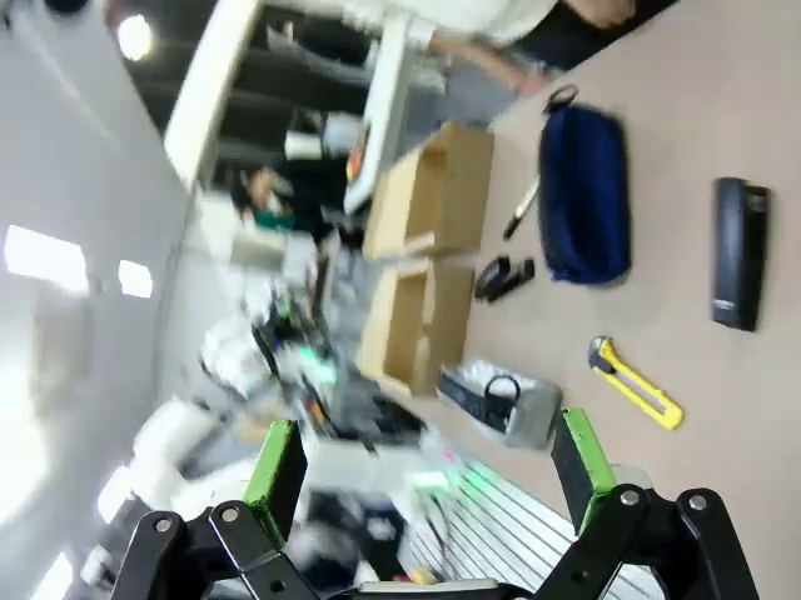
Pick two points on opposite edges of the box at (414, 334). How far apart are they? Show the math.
Real size: about 24.2 cm
Opposite edges: (400, 393), (432, 262)
Size in the image = sqrt((432 - 400)^2 + (393 - 262)^2) = 135 px
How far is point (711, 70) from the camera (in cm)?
33.2
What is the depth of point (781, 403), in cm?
25.0
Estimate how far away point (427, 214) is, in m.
0.949
